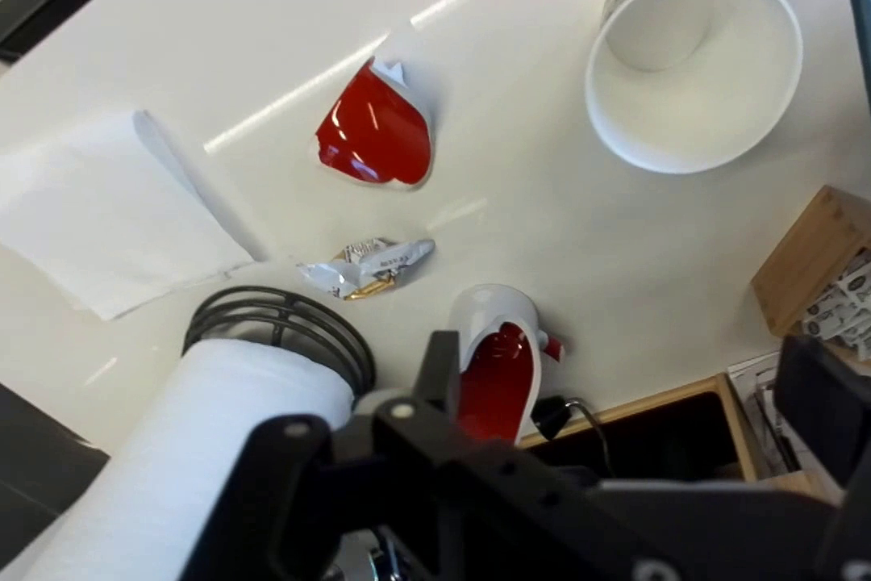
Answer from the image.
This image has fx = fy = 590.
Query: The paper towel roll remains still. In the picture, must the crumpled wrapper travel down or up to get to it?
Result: down
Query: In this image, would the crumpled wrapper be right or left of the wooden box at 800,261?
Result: left
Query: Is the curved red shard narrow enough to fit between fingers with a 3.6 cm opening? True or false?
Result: false
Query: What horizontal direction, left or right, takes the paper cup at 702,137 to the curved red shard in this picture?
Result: left
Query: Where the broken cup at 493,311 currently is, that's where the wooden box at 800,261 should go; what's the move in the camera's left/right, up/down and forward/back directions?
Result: 20.8 cm left, 3.5 cm down, 3.6 cm forward
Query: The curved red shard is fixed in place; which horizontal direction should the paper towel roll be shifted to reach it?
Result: right
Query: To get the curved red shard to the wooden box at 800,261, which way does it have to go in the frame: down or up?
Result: down
